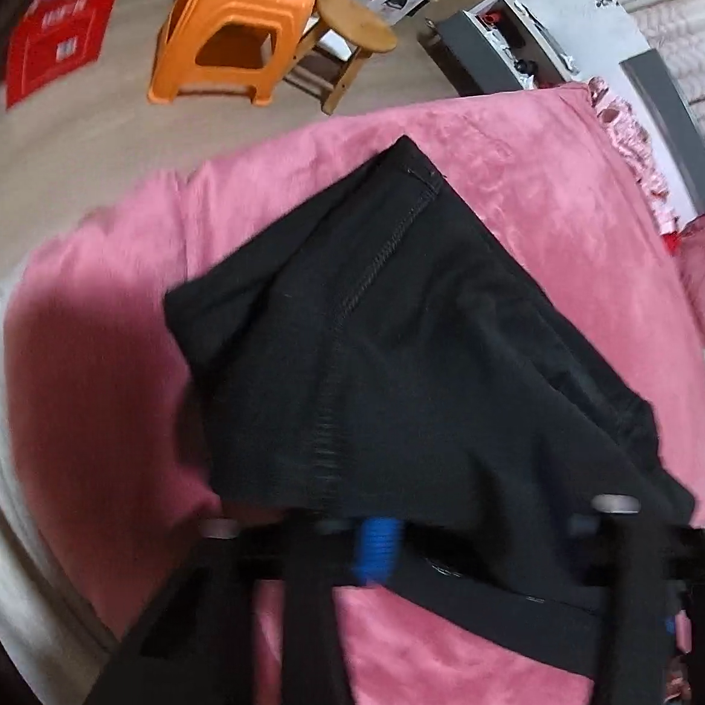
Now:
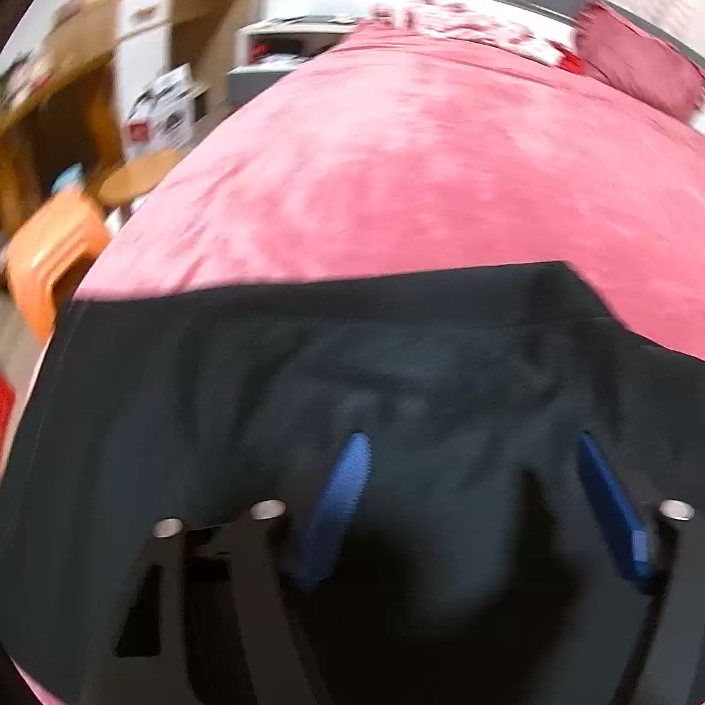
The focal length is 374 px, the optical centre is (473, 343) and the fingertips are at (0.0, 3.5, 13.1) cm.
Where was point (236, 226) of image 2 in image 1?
[510, 221]
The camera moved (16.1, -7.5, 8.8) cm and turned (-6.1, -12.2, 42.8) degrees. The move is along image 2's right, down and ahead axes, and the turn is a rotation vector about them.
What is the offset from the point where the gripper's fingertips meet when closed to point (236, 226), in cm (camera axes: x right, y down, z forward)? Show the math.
Match in image 1: (510, 221)
Lens distortion: too large to triangulate
Depth by eye ≈ 20.9 cm
Right of the camera ≈ -16.2 cm
Down from the camera ≈ -8.0 cm
From the fingertips = (right, down, depth) - fingertips = (-16.2, -8.0, 20.9) - (0.0, 3.5, 13.1) = (-16.2, -11.5, 7.8) cm
Would the fingertips close on that exact spot? no
